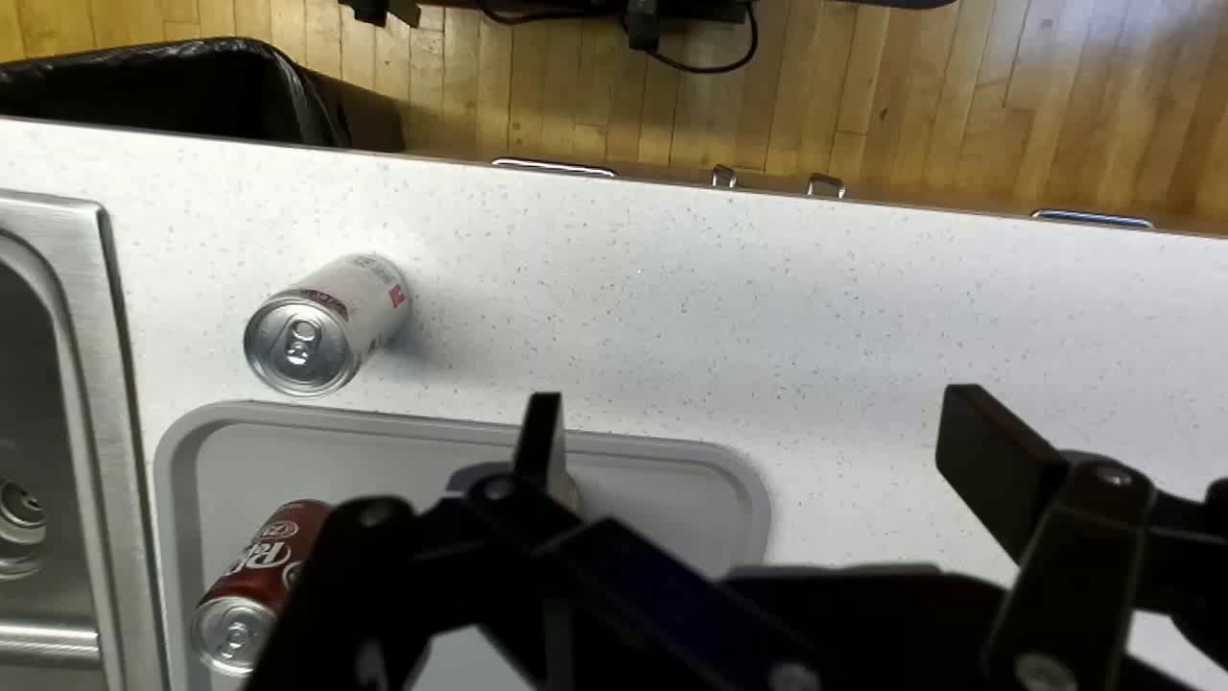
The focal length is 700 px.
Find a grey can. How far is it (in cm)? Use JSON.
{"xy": [326, 322], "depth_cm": 34.7}
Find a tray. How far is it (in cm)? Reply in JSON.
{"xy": [249, 454], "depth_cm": 47.6}
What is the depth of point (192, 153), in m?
0.415
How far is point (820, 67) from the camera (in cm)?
117.8
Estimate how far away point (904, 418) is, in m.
0.477
